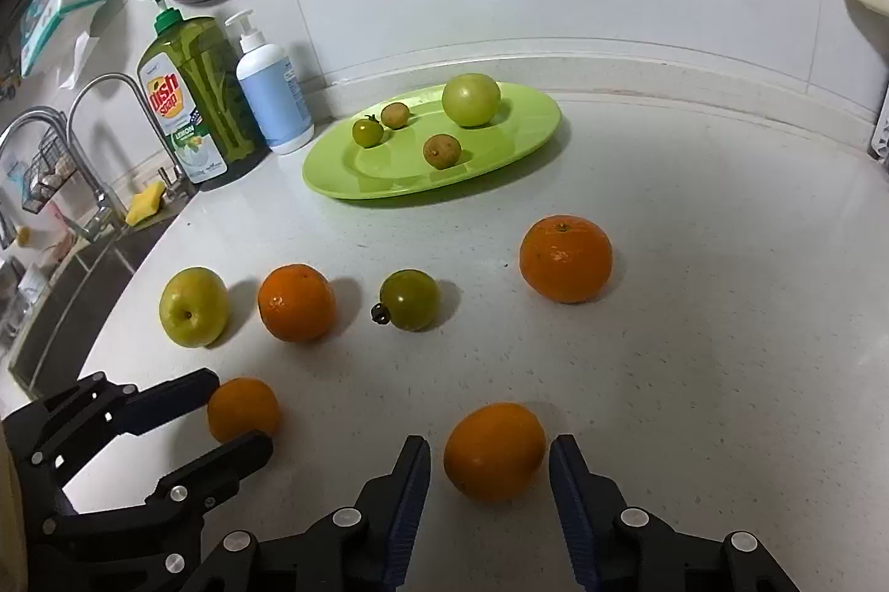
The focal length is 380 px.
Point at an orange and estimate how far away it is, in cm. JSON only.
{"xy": [564, 256], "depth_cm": 15.4}
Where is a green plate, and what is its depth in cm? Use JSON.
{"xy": [337, 169], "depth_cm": 26.8}
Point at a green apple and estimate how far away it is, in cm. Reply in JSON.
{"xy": [192, 300], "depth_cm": 16.8}
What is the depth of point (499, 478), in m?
0.114
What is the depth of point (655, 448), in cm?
13.3
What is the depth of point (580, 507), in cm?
8.1
